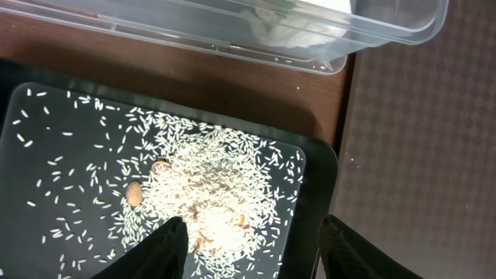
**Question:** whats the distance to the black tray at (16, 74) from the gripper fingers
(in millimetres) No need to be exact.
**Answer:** 199 mm

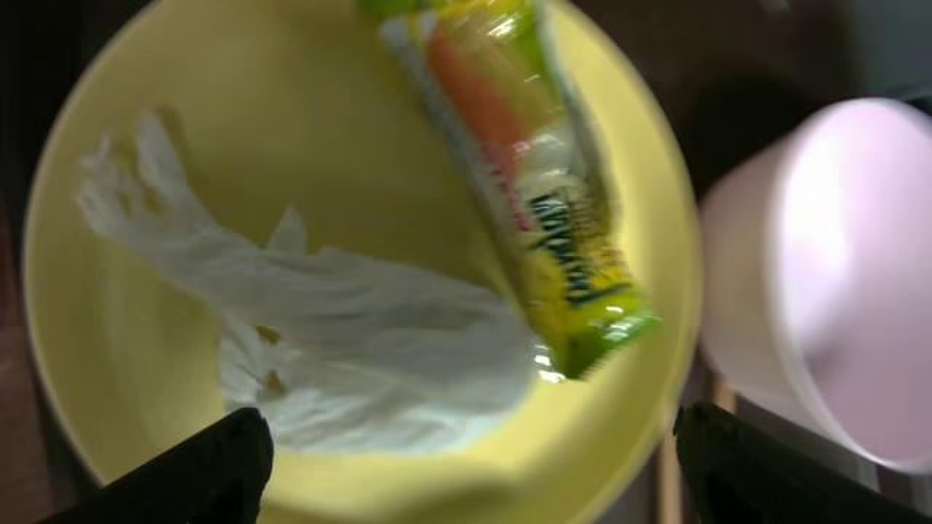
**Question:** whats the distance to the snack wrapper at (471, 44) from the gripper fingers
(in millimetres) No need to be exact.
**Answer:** 108 mm

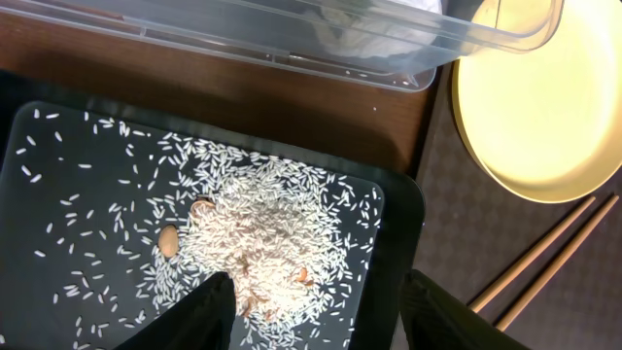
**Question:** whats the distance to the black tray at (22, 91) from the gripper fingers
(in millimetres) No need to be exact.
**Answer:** 200 mm

